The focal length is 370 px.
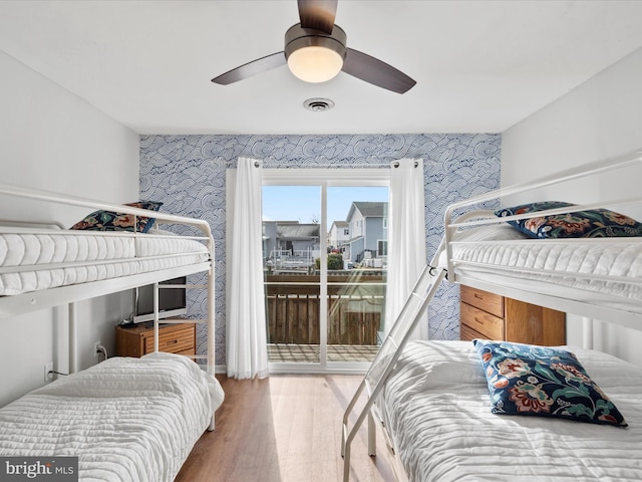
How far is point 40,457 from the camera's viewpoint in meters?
1.46

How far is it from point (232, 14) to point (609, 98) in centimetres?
238

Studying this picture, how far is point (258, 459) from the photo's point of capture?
235 centimetres

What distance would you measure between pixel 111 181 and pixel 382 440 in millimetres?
3136

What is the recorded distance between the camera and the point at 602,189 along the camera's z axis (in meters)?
2.41

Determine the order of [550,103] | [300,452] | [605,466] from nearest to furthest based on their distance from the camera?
1. [605,466]
2. [300,452]
3. [550,103]

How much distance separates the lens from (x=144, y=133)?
3.73 meters

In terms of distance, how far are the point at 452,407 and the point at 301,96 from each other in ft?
7.64

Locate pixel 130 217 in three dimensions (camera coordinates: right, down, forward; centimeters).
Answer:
(-127, -16, 243)

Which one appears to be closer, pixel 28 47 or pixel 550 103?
pixel 28 47

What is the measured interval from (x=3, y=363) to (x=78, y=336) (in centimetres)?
69

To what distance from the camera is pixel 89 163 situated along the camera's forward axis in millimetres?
2994

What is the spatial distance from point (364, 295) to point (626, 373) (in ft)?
7.52

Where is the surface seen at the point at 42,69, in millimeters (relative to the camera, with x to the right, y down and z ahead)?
(-1828, -1123, 2398)

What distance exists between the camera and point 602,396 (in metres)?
1.65

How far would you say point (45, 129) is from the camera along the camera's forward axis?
2.53 metres

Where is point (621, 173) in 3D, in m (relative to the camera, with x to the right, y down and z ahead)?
(1.87, -0.42, 2.28)

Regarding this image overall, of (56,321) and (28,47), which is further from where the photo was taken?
(56,321)

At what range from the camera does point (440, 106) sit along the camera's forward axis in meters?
3.02

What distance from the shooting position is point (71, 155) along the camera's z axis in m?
2.78

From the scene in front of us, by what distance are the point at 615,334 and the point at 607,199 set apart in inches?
35.2

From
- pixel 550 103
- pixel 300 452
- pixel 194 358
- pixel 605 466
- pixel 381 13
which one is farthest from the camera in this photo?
pixel 194 358

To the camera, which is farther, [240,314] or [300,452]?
[240,314]
